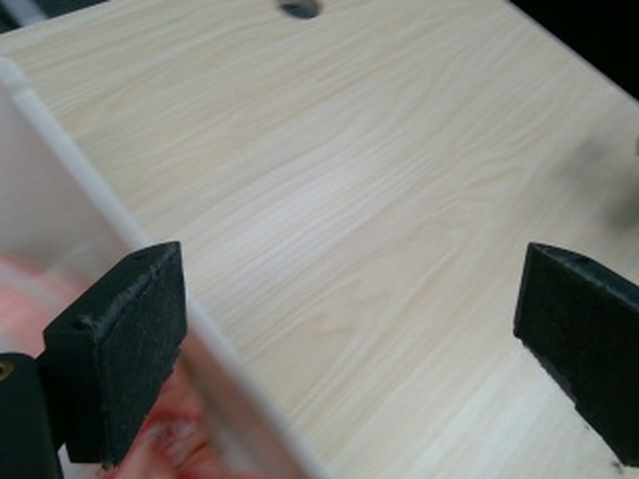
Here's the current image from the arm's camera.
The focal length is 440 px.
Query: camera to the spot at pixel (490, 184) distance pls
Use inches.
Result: That's 15.5in.
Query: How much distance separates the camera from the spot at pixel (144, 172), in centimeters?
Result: It's 32.1cm away.
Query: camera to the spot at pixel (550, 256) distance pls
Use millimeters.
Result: Close to 87mm.
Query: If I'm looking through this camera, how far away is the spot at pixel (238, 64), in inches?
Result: Maybe 15.4in.
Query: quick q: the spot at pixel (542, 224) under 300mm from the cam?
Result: Nope.
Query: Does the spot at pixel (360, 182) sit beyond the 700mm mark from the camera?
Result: Nope.
